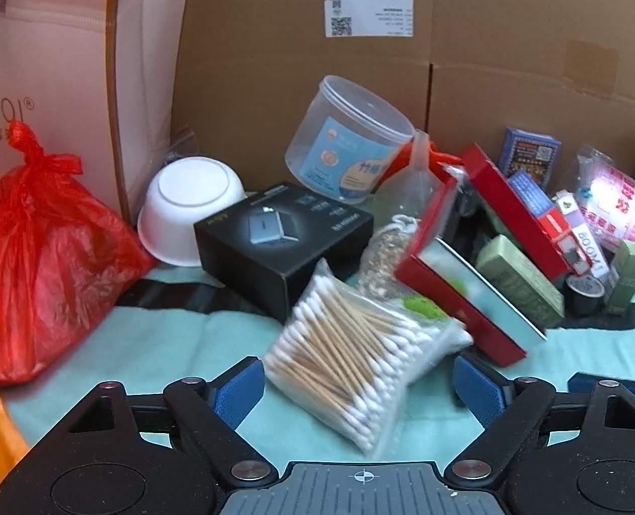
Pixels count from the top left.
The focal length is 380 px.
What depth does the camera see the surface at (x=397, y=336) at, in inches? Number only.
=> 7.4
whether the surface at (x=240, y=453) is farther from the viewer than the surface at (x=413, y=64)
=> No
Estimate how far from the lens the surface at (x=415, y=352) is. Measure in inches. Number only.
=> 7.2
